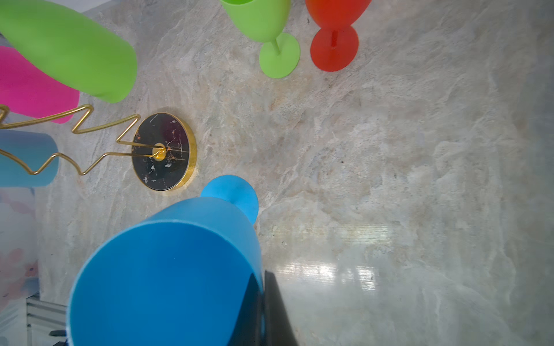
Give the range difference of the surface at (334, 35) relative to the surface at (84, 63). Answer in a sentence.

The difference in camera distance, the surface at (334, 35) minus the surface at (84, 63), is 0.077 meters.

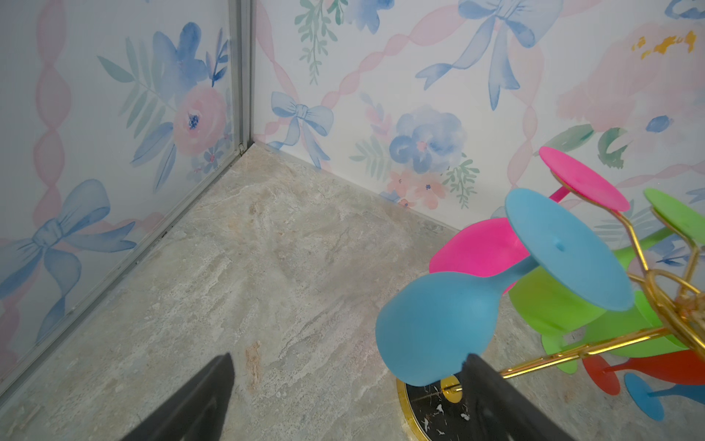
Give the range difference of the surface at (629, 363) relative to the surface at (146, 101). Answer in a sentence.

The difference in camera distance, the surface at (629, 363) minus the surface at (146, 101), is 0.118 meters.

